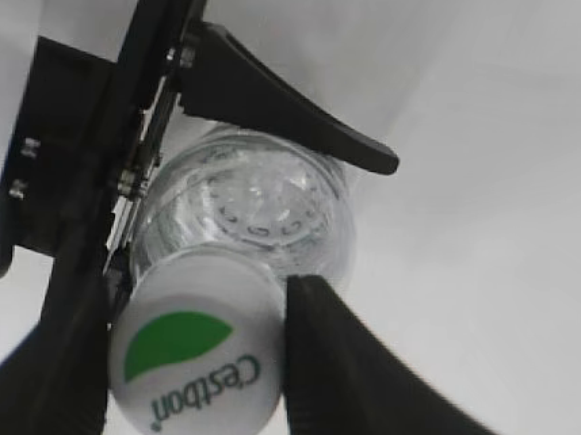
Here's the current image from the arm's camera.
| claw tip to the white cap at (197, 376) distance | 15 millimeters. |
